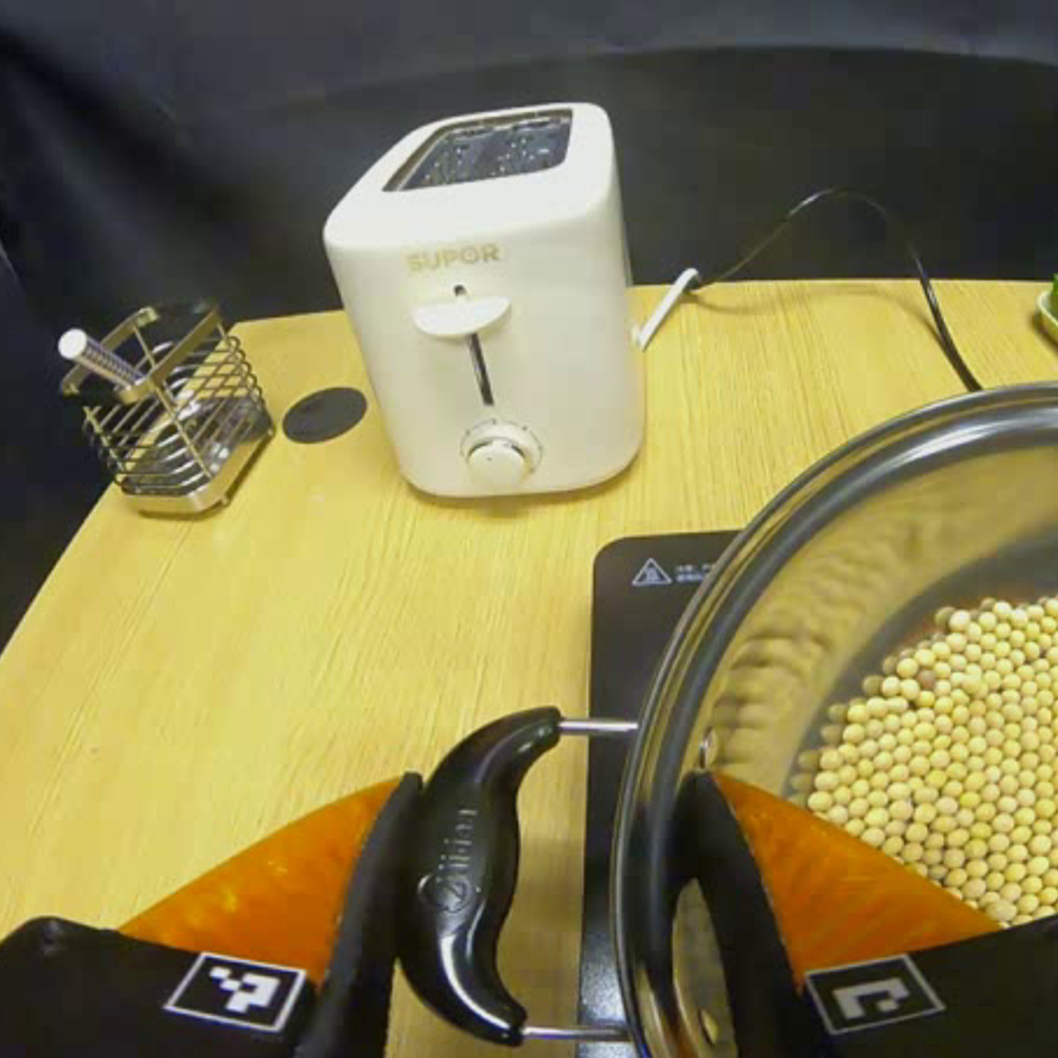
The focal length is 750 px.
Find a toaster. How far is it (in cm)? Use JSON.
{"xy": [477, 227], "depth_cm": 23.6}
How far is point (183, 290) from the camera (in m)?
0.532
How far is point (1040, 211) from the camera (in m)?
0.490
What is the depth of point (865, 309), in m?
0.451
